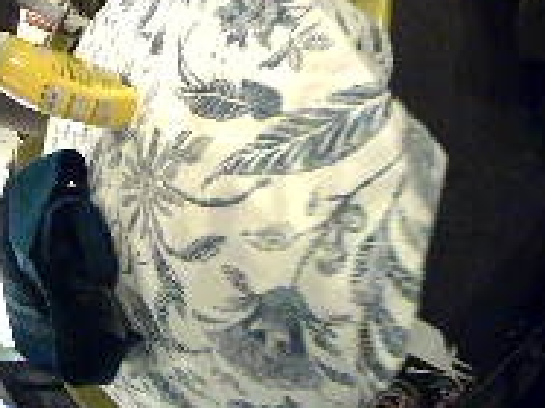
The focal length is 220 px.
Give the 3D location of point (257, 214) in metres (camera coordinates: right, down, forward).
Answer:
(-0.008, 0.006, 0.131)

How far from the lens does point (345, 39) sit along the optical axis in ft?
0.313

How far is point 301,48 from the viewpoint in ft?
0.345

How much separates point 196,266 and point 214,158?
0.079 meters

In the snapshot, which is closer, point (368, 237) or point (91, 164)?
point (368, 237)

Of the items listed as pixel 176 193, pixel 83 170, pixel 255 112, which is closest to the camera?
pixel 255 112

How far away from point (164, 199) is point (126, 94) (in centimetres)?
11.5

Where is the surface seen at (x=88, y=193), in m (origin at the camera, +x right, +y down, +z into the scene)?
(-0.248, 0.009, 0.252)

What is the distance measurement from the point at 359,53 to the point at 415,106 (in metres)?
0.877

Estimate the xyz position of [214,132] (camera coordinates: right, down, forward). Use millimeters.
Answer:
(-39, -46, 140)

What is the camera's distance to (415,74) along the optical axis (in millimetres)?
714

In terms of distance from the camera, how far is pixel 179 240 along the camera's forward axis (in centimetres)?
16.5

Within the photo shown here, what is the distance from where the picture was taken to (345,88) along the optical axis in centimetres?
10.0

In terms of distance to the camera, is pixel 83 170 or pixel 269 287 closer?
pixel 269 287

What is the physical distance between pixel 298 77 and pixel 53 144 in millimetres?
647

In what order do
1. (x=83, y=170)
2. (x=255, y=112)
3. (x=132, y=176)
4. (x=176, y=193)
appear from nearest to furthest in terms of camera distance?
1. (x=255, y=112)
2. (x=176, y=193)
3. (x=132, y=176)
4. (x=83, y=170)

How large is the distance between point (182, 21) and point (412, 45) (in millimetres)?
996

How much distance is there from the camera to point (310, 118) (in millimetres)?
110

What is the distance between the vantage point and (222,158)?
139 millimetres

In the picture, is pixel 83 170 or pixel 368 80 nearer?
pixel 368 80

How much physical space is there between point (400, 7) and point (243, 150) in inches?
44.89

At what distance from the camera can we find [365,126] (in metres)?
0.099

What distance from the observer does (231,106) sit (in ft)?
0.431
